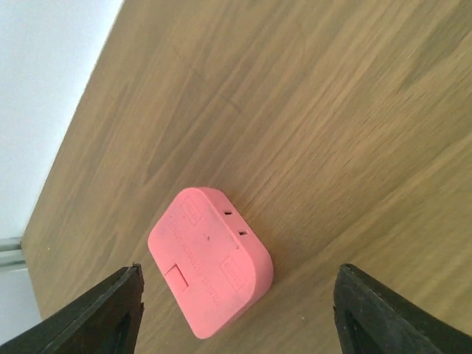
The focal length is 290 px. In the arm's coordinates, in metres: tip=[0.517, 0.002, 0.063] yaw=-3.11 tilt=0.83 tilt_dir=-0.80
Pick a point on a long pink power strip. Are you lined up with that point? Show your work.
Long pink power strip: pixel (214, 262)
Where the gripper would land if lowered vertically: (294, 265)
Gap right in the picture ≈ -0.032 m
Gap up in the picture ≈ 0.001 m
Picture right, in the arm's axes = (cos(yaw), sin(yaw)) = (cos(-3.11), sin(-3.11)) = (-1.000, -0.032)
Picture up, in the arm's axes = (-sin(yaw), cos(yaw)) = (0.032, -1.000)
Move = gap right · picture right + gap up · picture up = -0.032 · (-1.000, -0.032) + 0.001 · (0.032, -1.000) = (0.032, 0.000) m
Goal = tip + move = (0.517, 0.002) + (0.032, 0.000) = (0.549, 0.002) m
Distance to move = √(0.032² + 0.000²) = 0.032 m
Lined up (within 0.02 m)? 0.032 ≥ 0.02, so no
